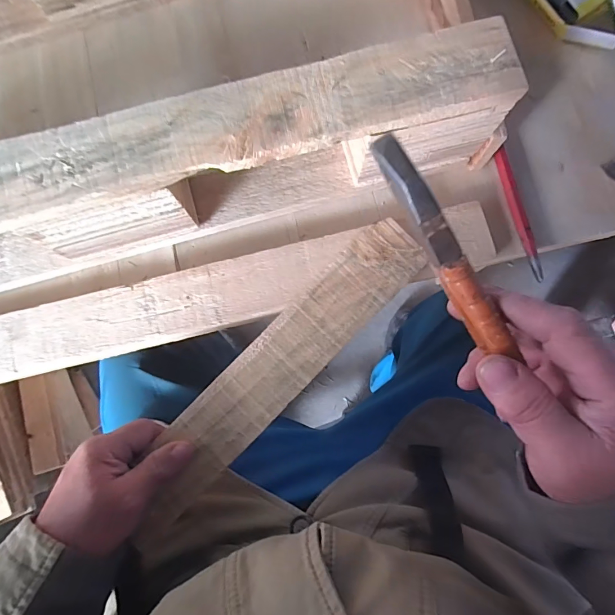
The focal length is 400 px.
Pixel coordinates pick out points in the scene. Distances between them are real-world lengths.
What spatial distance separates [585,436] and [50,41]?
1.956 feet

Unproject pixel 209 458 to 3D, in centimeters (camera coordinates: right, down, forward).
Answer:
(-8.4, 13.0, 34.3)

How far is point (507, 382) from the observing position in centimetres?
20.8

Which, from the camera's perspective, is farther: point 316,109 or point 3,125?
point 3,125

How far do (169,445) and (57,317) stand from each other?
163 millimetres

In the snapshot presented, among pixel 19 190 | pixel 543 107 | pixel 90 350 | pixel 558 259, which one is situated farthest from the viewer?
pixel 558 259

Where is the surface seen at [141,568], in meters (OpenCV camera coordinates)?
(-0.149, 0.234, 0.358)

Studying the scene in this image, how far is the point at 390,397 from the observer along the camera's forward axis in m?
0.467

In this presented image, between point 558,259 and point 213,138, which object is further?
point 558,259

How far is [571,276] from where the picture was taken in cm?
100.9

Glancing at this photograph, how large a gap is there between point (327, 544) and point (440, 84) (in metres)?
0.316

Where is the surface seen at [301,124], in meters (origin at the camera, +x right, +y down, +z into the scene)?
(-0.004, -0.132, 0.289)

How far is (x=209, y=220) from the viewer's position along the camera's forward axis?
0.385 metres

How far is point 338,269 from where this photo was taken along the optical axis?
1.180 ft

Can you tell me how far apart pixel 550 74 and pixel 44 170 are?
0.484 meters

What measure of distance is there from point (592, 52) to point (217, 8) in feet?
1.322

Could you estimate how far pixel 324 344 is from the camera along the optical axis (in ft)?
1.159

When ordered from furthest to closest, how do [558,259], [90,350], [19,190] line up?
[558,259]
[90,350]
[19,190]

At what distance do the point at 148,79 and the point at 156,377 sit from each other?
336mm

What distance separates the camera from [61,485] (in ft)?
0.984

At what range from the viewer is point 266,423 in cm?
34.5

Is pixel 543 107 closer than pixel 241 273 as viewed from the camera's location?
No

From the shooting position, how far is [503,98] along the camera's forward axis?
29.6cm
